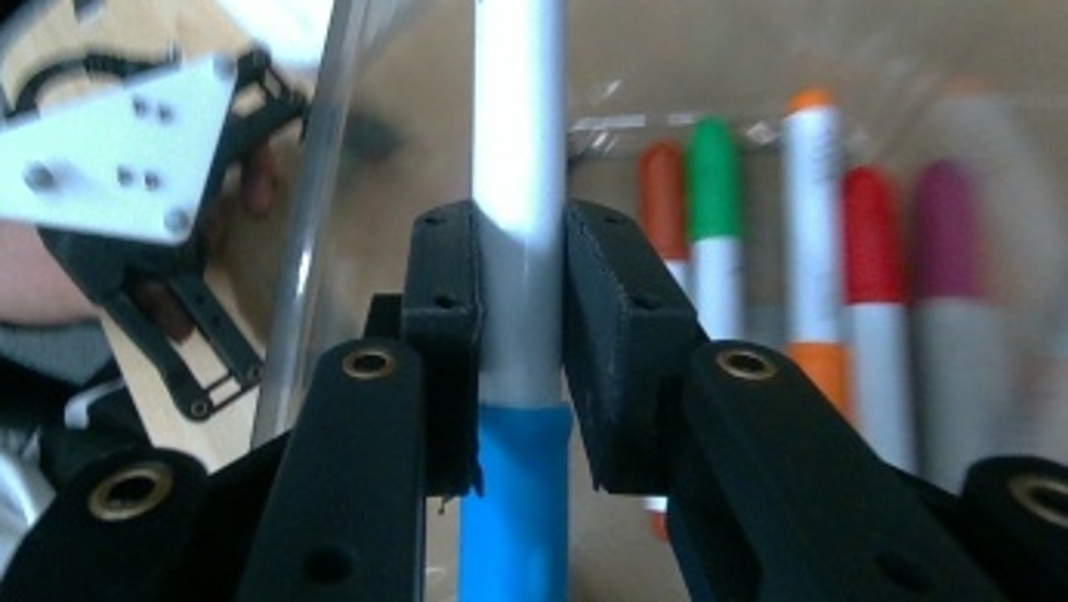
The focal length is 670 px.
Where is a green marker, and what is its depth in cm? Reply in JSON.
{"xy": [714, 158], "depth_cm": 24.0}
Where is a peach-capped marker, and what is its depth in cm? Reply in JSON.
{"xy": [810, 128], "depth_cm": 22.7}
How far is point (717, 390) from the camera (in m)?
0.067
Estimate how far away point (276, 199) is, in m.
0.318
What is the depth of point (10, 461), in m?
0.350
